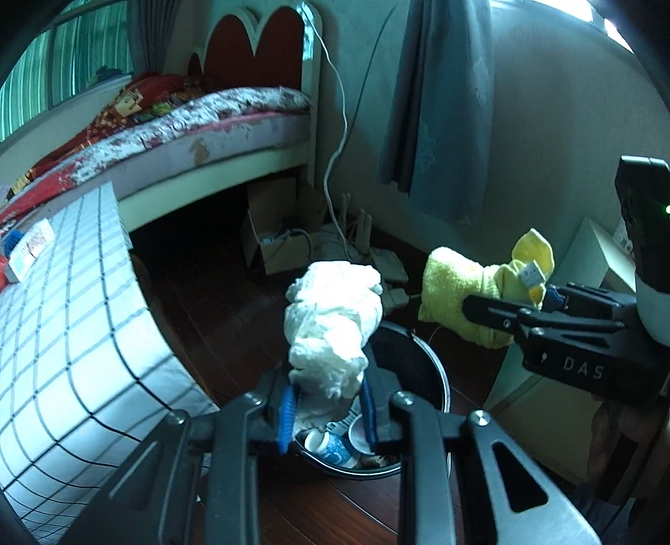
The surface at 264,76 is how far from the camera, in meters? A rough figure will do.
The depth is 0.80 meters.
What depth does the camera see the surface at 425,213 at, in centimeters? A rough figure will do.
Approximately 54 centimeters.
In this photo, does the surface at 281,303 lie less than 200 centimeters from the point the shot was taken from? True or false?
true
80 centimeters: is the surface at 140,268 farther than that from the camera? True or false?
false
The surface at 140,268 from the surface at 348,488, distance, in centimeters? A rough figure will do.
It's about 69 centimeters.
